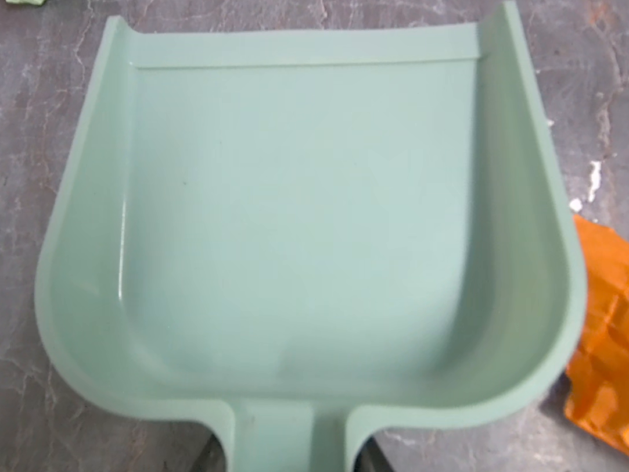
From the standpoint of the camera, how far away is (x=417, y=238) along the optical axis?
12.6cm

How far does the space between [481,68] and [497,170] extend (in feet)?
0.119

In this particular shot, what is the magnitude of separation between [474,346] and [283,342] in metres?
0.057

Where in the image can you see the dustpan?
(299, 207)

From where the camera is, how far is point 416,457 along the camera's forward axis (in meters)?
0.115

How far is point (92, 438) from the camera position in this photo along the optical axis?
0.385 feet

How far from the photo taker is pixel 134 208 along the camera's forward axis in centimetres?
12.9

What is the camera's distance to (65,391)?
0.121 m

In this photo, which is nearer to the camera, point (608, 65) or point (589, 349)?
point (589, 349)

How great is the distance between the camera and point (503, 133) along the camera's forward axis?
128 millimetres

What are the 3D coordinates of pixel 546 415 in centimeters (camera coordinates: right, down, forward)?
(6.6, 4.8, 11.7)

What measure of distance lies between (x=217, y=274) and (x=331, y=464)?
2.45 inches

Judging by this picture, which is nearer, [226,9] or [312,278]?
[312,278]

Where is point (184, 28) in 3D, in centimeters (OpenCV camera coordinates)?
(-5.2, -7.8, 15.0)

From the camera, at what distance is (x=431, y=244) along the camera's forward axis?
0.413 ft

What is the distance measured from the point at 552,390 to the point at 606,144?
77mm

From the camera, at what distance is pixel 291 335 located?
0.392ft
